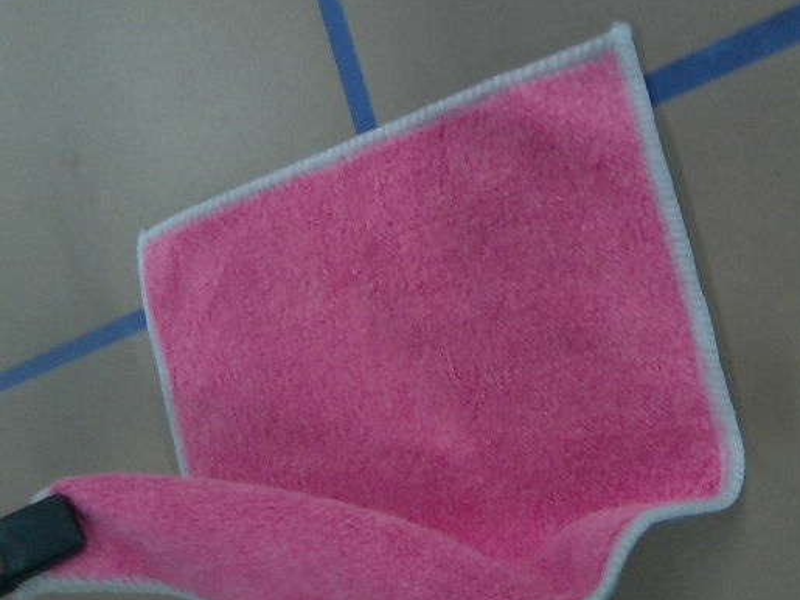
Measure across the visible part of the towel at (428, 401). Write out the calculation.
True size ≈ 21.7 cm
Opposite edges: (88, 547), (698, 286)
Apparent size = sqrt((698 - 88)^2 + (547 - 286)^2) = 663 px
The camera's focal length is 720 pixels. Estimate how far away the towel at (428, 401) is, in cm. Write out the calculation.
Depth = focal length * true size / apparent size = 720 * 21.7 / 663 = 23.6 cm
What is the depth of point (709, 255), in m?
0.217
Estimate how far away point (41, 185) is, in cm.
38.1
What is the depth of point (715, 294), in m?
0.216
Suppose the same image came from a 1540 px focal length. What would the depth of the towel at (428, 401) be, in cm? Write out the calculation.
Depth = focal length * true size / apparent size = 1540 * 21.7 / 663 = 50.4 cm
